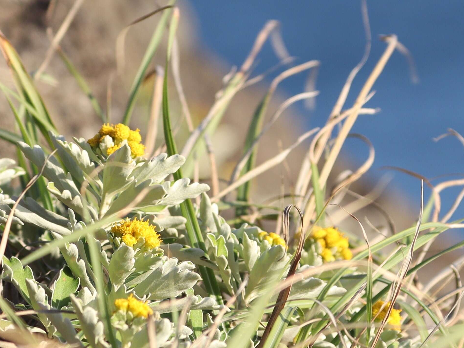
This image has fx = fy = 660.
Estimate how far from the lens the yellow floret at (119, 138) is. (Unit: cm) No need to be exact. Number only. 35
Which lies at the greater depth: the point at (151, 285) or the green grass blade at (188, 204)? green grass blade at (188, 204)
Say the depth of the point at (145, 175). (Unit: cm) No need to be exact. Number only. 34
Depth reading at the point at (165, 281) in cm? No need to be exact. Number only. 31
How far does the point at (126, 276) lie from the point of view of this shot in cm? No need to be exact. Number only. 32
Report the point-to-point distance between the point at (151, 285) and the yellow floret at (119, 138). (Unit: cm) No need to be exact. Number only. 8
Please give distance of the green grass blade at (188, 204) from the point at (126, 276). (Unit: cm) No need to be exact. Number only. 7
